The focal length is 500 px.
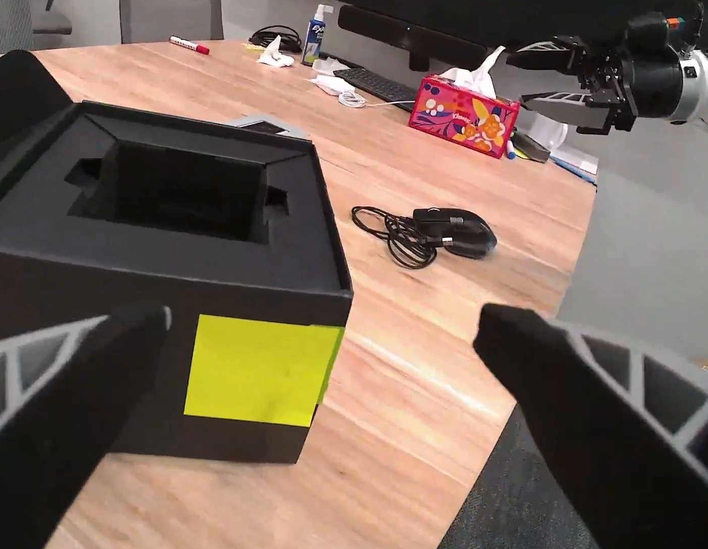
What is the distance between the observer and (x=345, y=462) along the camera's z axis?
370mm

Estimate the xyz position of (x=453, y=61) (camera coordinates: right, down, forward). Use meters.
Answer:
(0.290, -0.591, 1.322)

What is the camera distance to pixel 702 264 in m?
1.376

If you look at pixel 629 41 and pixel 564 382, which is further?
pixel 629 41

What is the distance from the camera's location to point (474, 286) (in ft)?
2.018

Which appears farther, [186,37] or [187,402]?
[186,37]

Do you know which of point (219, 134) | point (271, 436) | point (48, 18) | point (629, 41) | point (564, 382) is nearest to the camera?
point (564, 382)

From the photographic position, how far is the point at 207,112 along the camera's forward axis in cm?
86.3

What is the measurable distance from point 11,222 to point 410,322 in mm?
378

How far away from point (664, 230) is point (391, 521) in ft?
4.554

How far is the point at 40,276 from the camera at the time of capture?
0.229 meters

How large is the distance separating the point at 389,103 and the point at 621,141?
0.671 m

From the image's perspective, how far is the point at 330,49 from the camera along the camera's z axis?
1581 mm

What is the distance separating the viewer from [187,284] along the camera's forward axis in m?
0.246

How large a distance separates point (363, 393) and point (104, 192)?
0.860ft

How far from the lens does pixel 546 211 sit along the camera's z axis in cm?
89.8

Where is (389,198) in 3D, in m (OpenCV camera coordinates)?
(0.058, -0.114, 0.762)

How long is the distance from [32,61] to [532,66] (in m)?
0.510

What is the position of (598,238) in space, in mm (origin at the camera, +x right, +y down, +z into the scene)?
(739, -94, 1477)

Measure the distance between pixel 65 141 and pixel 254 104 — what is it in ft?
2.252

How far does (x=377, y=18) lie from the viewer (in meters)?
1.352

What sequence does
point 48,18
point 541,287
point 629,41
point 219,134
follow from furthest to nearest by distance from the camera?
point 48,18
point 541,287
point 629,41
point 219,134
